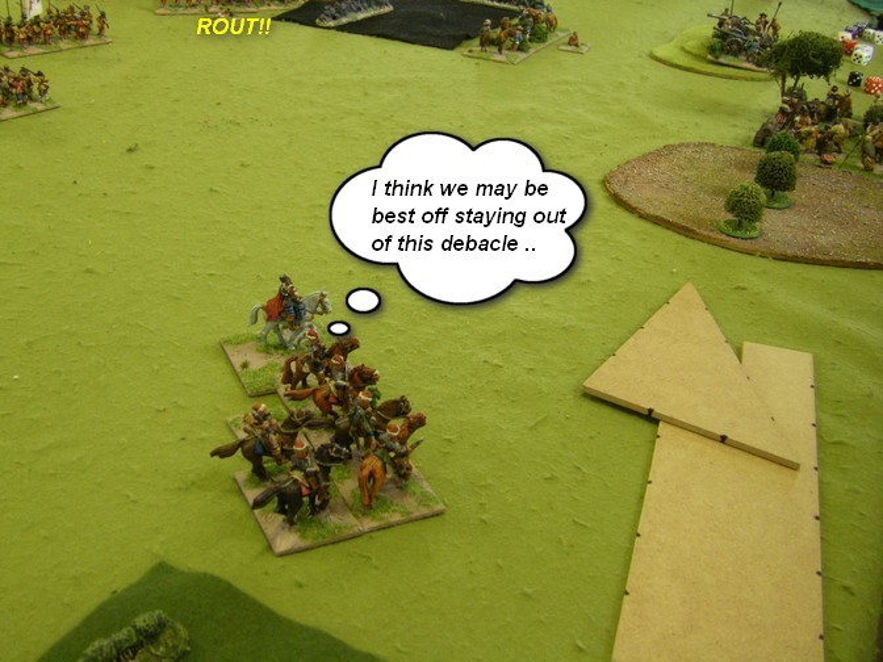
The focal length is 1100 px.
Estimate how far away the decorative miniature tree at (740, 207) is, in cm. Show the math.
Endpoints: (744, 182), (744, 239)
Real size ≈ 2.7 cm
Size in pixels = 239 − 182 = 57 px
Distance from the camera = focal length × real size ÷ size in pixels = 1100 × 2.7 ÷ 57 = 52.1 cm
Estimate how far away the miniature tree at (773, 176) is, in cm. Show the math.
Endpoints: (776, 151), (776, 208)
Real size ≈ 2.9 cm
Size in pixels = 208 − 151 = 57 px
Distance from the camera = focal length × real size ÷ size in pixels = 1100 × 2.9 ÷ 57 = 56.0 cm
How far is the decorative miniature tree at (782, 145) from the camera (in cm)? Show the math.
Endpoints: (766, 143), (801, 152)
Real size ≈ 1.9 cm
Size in pixels = √((801 − 766)² + (152 − 143)²) = 36 px
Distance from the camera = focal length × real size ÷ size in pixels = 1100 × 1.9 ÷ 36 = 58.1 cm
